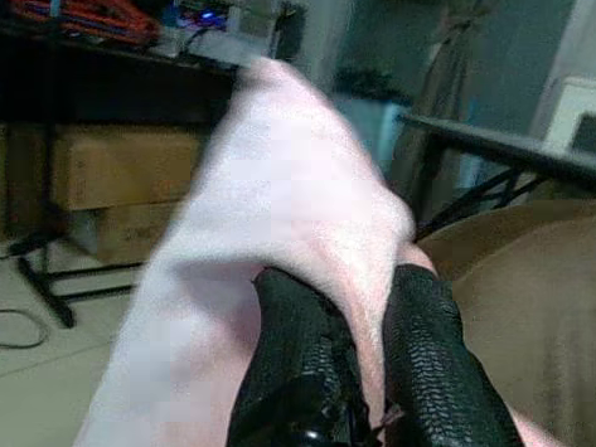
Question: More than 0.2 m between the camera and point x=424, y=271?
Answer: no

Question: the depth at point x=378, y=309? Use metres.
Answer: 0.075

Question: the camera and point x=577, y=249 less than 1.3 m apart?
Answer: yes

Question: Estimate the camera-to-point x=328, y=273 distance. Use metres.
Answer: 0.077

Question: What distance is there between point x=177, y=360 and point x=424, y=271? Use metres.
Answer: 0.054

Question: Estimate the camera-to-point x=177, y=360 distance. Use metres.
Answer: 0.106

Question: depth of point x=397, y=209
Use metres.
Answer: 0.118

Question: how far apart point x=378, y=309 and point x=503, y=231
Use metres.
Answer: 0.513

